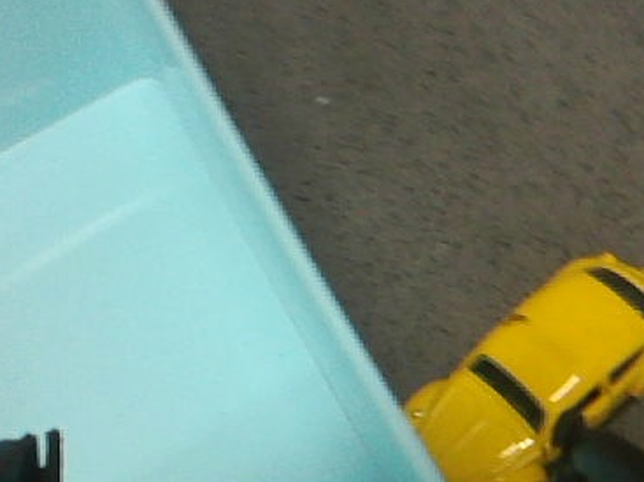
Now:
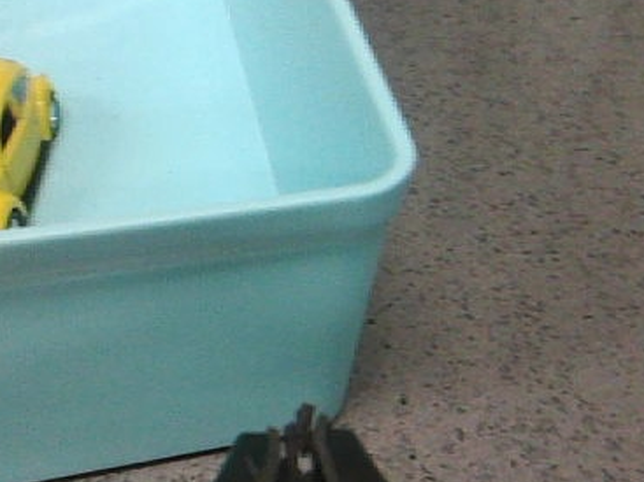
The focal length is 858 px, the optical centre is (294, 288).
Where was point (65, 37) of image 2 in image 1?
[50, 257]
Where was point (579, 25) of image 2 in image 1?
[578, 34]
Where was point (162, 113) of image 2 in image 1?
[187, 331]
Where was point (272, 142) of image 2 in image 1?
[318, 357]
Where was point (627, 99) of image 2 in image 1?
out of view
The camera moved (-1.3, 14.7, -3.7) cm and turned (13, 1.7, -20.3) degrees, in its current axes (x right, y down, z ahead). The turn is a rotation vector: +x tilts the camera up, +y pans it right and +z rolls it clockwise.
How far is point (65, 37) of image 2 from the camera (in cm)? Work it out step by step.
Match in image 1: (50, 257)
Lens distortion: small
Corrected for the turn = (50, 257) rotated by (-13, -1.7, 20.3) degrees = (13, 361)
Parallax in y = 361 - 37 = 324 px
Pixels from centre = 361 - 288 = 73 px
Depth = (focal length * move down - pixels from centre * move ahead) / parallax = (858 * 14.7 - 73 * (-3.7)) / 324 = (12612.6 - (-270.1)) / 324 = 12882.7 / 324 = 39.8 cm
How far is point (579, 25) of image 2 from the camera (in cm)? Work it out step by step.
Match in image 1: (578, 34)
Lens distortion: small
Corrected for the turn = (578, 34) rotated by (-13, -1.7, 20.3) degrees = (578, 337)
Parallax in y = 337 - 25 = 312 px
Pixels from centre = 337 - 288 = 49 px
Depth = (focal length * move down - pixels from centre * move ahead) / parallax = (858 * 14.7 - 49 * (-3.7)) / 312 = (12612.6 - (-181.3)) / 312 = 12793.9 / 312 = 41.0 cm
